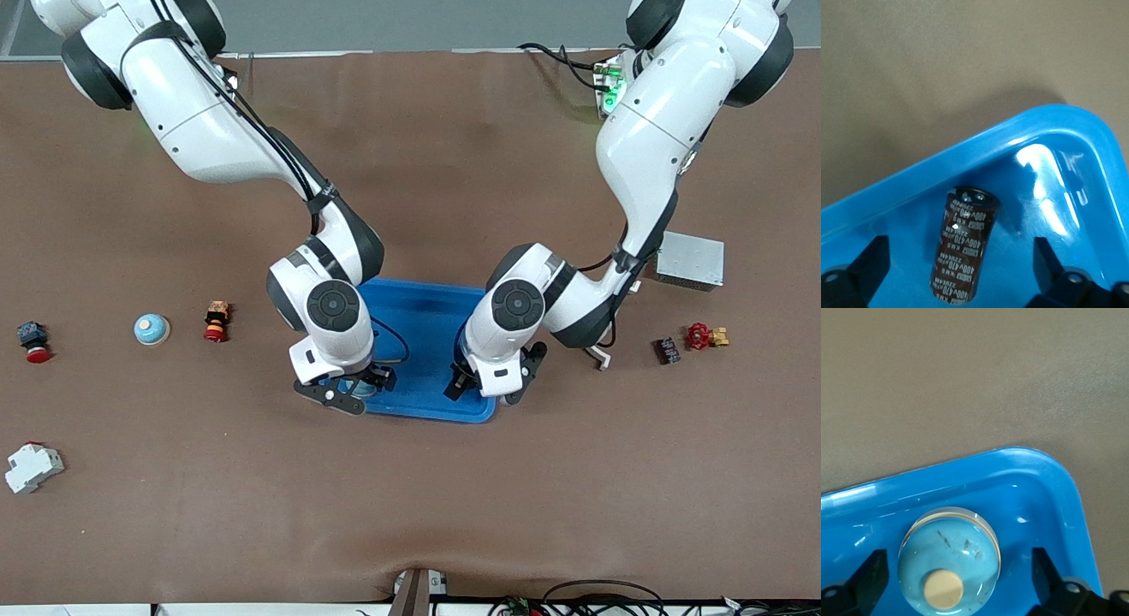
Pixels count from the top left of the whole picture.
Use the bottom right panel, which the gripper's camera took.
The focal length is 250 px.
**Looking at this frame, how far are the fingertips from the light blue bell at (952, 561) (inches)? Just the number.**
1.4

